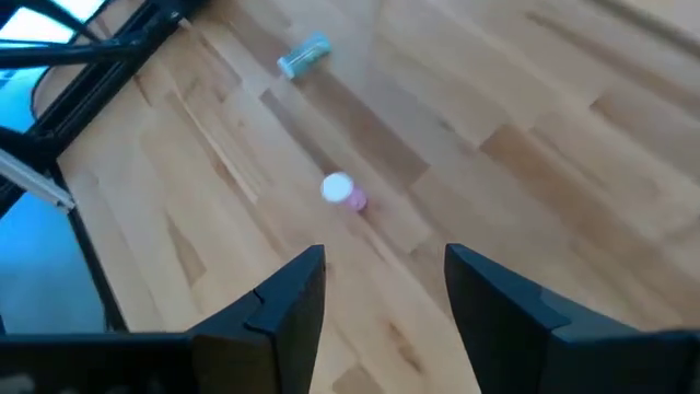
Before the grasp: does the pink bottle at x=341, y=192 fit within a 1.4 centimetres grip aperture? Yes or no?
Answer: no
